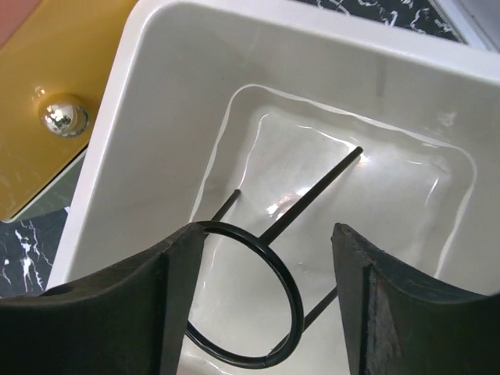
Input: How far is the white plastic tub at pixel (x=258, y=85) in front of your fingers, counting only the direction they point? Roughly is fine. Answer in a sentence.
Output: Depth-wise, along the approach, the white plastic tub at pixel (x=258, y=85) lies in front of the fingers by 13 cm.
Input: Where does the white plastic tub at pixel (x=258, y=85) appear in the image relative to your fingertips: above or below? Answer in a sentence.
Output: In the image, the white plastic tub at pixel (x=258, y=85) is above the fingertips.
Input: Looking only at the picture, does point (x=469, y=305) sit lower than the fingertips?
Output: Yes.
